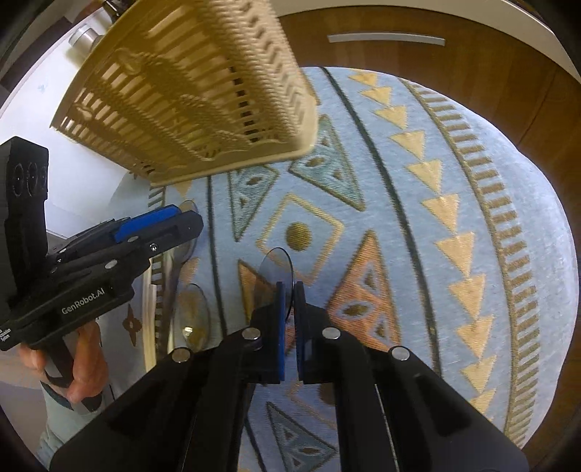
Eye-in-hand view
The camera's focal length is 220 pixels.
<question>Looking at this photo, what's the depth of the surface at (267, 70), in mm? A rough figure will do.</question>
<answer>104 millimeters</answer>
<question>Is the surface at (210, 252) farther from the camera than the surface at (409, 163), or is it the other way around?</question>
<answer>the surface at (210, 252)</answer>
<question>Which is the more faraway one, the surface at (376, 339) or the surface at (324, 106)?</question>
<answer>the surface at (324, 106)</answer>
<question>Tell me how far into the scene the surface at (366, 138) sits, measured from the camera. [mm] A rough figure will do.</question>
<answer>167 millimeters</answer>
